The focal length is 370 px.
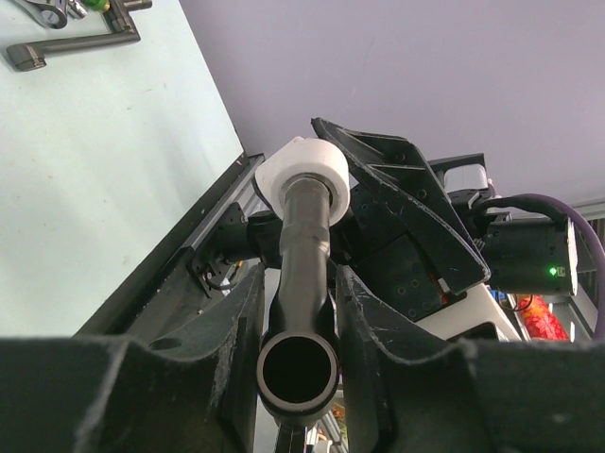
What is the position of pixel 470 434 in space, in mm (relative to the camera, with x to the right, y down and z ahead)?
(14, 18, 32)

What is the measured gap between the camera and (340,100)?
76.2cm

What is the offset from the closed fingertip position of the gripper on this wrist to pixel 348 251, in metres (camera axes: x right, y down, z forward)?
(0.031, -0.003, 0.102)

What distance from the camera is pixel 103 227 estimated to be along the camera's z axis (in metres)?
0.41

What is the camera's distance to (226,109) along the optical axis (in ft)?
2.65

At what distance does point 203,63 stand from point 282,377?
0.71m

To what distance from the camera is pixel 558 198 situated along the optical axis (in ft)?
2.65

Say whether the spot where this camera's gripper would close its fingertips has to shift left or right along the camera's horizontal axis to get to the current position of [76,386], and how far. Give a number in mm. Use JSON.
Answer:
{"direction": "left", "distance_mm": 18}

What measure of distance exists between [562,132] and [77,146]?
830 millimetres

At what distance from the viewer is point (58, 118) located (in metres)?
0.38

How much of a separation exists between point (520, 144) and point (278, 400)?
82.1cm

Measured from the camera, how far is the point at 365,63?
71.3cm

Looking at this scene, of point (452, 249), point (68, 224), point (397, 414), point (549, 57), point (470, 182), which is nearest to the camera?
point (397, 414)

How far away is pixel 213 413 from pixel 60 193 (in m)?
0.40

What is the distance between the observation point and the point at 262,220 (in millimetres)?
558

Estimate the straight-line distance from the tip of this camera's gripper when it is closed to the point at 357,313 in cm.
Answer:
5.7

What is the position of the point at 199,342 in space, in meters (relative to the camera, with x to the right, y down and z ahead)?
(-0.021, 0.023, 0.075)

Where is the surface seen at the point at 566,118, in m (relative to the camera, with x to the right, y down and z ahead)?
(0.505, -0.215, 0.708)

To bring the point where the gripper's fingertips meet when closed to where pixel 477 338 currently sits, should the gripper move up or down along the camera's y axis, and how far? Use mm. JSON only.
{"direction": "down", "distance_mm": 46}

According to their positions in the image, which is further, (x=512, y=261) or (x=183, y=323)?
(x=183, y=323)

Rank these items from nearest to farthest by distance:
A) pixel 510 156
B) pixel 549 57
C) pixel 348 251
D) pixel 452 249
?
pixel 452 249
pixel 348 251
pixel 549 57
pixel 510 156

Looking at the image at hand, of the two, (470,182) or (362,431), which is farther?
(470,182)

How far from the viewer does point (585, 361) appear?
3.3cm

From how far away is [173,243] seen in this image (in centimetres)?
52.6

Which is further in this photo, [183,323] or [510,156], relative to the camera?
[510,156]

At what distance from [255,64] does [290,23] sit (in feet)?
0.35

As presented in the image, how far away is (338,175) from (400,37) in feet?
2.06
